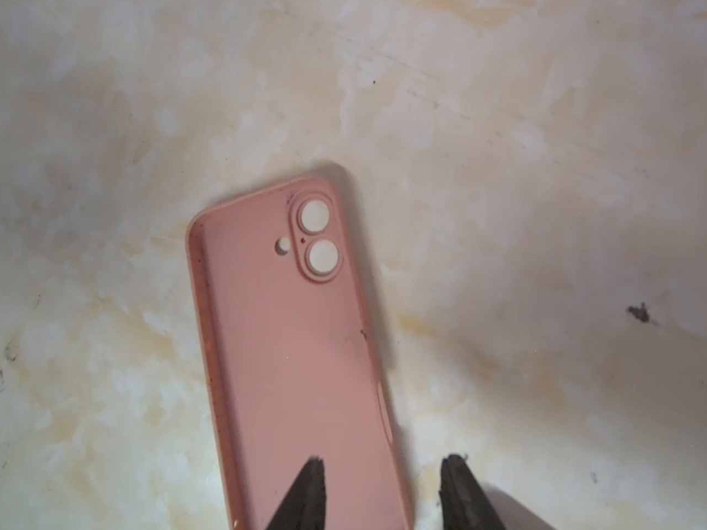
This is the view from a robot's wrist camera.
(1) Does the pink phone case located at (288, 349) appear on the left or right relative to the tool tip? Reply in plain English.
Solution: The pink phone case located at (288, 349) lies to the gripper's left.
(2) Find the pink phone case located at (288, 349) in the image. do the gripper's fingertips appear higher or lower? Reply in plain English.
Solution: In the image, the gripper's fingertips appear lower than the pink phone case located at (288, 349).
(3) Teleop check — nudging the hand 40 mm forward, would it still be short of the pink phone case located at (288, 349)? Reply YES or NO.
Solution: YES
